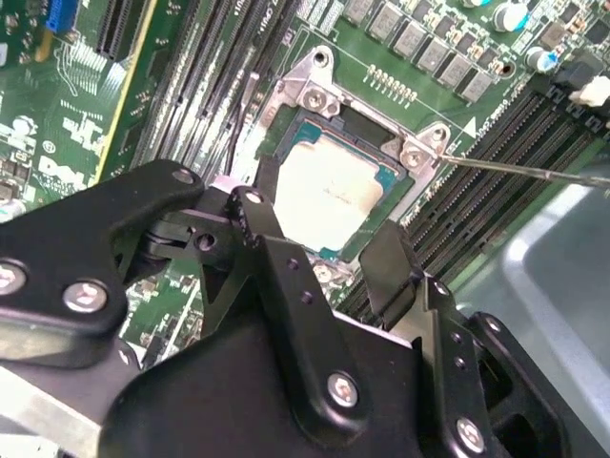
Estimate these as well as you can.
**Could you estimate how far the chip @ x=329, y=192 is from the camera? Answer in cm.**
Around 16cm

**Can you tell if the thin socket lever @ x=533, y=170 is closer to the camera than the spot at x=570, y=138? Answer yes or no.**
Yes

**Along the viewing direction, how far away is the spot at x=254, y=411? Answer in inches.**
Around 2in

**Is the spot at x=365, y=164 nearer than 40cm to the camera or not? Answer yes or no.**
Yes

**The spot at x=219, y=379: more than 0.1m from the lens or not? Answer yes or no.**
No

